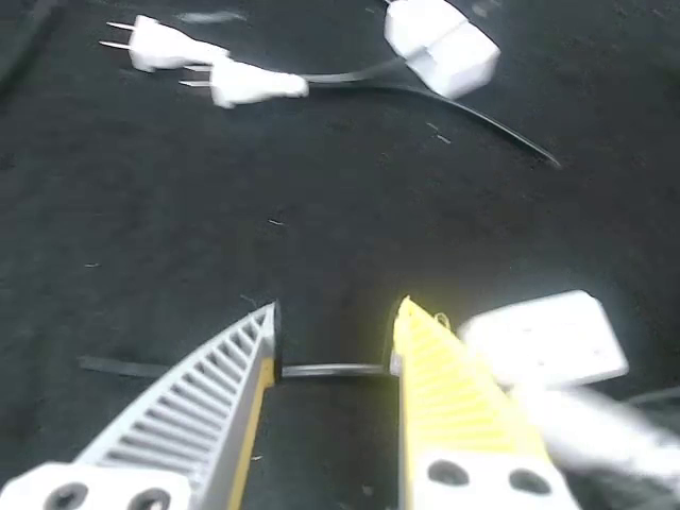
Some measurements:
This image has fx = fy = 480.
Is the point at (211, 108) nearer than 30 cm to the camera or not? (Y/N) Y
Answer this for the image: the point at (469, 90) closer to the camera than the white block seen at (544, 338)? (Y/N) N
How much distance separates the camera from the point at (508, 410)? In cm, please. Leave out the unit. 8.1
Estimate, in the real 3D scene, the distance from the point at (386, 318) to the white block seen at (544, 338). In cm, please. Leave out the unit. 5.6
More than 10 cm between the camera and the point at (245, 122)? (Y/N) Y
